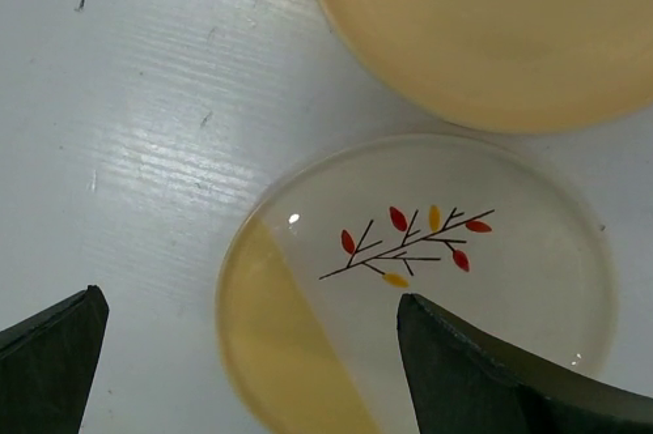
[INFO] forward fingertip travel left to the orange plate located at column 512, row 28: 13.7 cm
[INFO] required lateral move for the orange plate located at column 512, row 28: right
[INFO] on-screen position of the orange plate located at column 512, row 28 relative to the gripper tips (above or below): above
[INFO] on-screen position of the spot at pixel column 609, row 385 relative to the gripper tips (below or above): below
